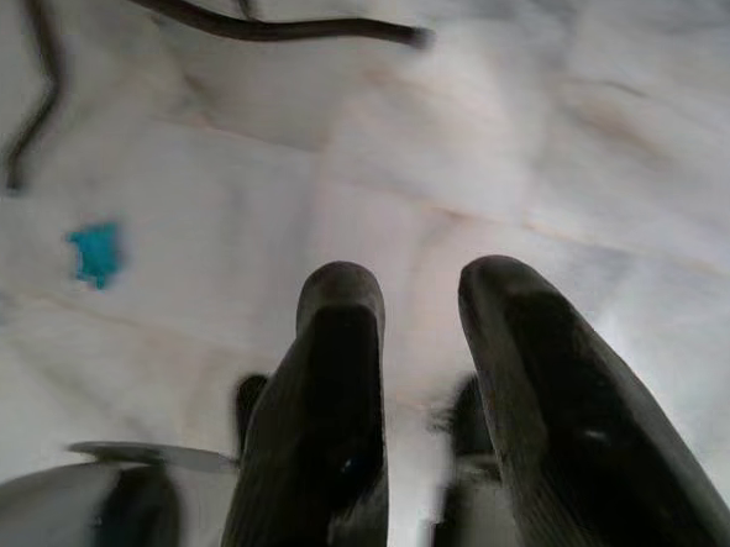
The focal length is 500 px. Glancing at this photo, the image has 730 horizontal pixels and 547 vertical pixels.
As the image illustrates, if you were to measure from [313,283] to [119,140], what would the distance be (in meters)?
0.845

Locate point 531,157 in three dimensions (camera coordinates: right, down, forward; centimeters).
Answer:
(21.0, -14.6, 62.8)

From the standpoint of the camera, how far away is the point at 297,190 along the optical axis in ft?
2.212

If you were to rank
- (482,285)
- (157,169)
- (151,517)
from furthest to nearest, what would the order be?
(157,169) → (151,517) → (482,285)

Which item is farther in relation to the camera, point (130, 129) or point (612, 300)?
point (130, 129)

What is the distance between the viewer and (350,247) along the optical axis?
25.33 inches

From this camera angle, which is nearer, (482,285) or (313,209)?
(482,285)

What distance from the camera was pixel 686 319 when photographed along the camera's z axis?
1.961ft

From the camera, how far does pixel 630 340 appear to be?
1.977 feet

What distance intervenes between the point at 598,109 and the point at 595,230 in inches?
6.09

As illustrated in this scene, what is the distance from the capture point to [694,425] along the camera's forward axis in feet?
1.936

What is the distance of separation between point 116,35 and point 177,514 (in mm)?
815

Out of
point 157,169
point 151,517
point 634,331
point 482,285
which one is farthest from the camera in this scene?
point 157,169

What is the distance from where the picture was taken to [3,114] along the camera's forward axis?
0.831m

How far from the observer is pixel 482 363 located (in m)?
0.087

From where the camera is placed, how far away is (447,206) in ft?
2.077

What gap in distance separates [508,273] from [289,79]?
0.717 m

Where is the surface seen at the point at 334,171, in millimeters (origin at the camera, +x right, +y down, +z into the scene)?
(-40, -136, 662)

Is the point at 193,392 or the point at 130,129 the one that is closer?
the point at 193,392

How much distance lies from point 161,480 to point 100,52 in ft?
2.579

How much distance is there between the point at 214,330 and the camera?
0.662 m

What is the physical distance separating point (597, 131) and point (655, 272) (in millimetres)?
187

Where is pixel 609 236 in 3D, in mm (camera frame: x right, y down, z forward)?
(299, -45, 612)
